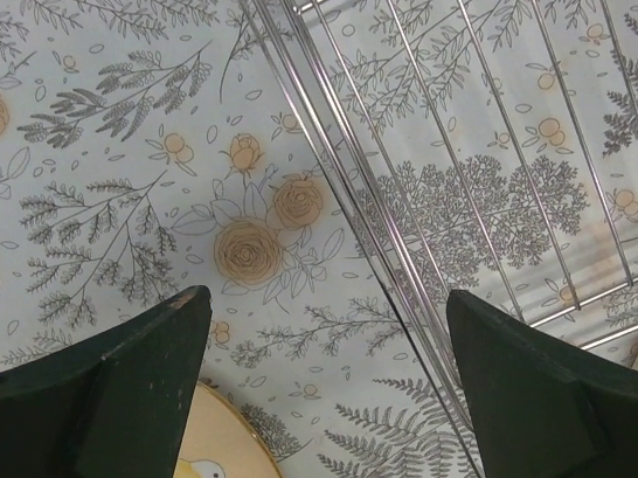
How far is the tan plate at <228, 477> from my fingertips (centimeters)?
Around 19.4 cm.
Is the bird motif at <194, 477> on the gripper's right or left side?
Left.
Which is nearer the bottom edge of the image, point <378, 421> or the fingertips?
Point <378, 421>.
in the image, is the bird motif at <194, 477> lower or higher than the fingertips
Lower.
